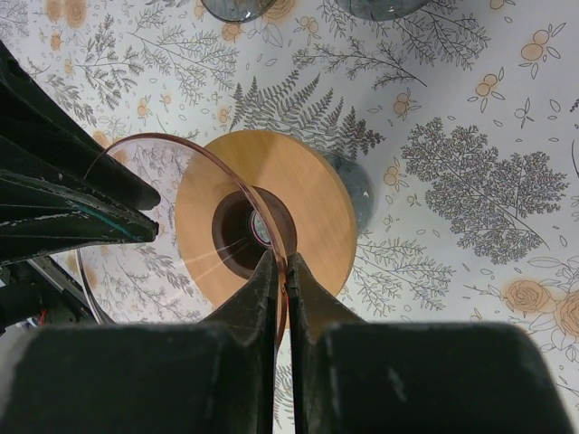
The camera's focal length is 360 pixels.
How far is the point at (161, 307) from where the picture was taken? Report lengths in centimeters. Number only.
20.1
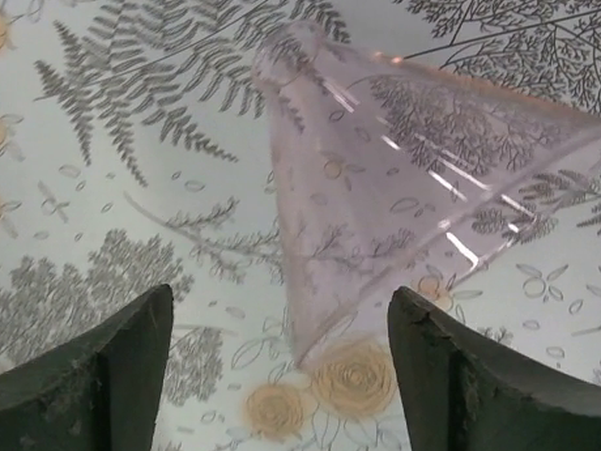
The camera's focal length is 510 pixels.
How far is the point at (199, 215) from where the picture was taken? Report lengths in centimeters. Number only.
22.3
